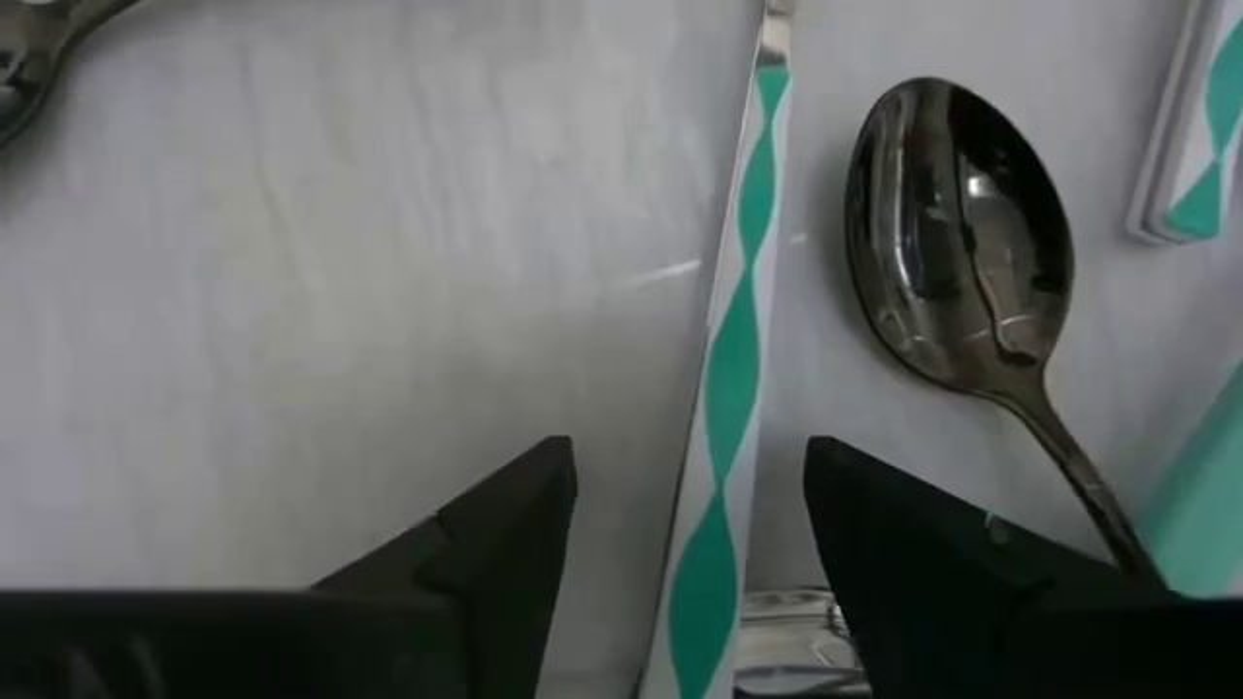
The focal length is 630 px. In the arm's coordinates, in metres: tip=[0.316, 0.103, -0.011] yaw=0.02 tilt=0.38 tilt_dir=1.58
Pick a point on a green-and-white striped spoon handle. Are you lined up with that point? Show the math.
Green-and-white striped spoon handle: pixel (729, 420)
Spot straight below the gripper: (685, 458)
Error right in the picture ≈ 0.005 m
Error up in the picture ≈ 0.008 m
Picture right, in the arm's axes = (cos(yaw), sin(yaw)) = (cos(0.02), sin(0.02)) = (1.000, 0.020)
Picture up, in the arm's axes = (-sin(yaw), cos(yaw)) = (-0.020, 1.000)
Move = error right × picture right + error up × picture up = 0.005 × (1.000, 0.020) + 0.008 × (-0.020, 1.000) = (0.005, 0.008) m
Target = tip + move = (0.316, 0.103) + (0.005, 0.008) = (0.321, 0.111) m
Distance to move = √(0.005² + 0.008²) = 0.009 m
Lined up (within 0.02 m)? 0.009 < 0.02, so yes
